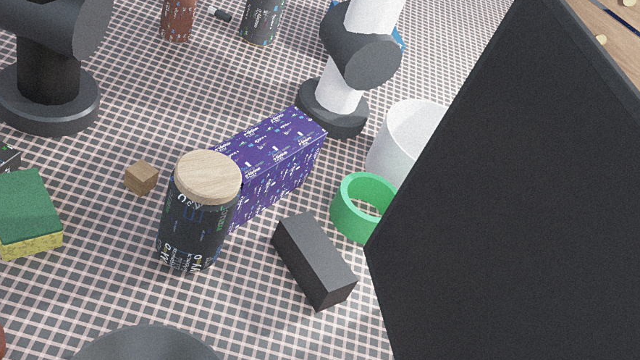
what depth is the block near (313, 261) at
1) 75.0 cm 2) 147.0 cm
1
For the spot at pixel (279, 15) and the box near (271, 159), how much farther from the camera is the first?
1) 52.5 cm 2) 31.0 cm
2
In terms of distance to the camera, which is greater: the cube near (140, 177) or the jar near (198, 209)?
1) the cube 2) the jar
1
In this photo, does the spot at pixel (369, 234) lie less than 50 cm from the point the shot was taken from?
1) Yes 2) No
2
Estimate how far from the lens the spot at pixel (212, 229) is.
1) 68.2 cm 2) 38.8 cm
1
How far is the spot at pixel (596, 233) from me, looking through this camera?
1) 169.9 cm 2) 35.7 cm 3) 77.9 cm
2
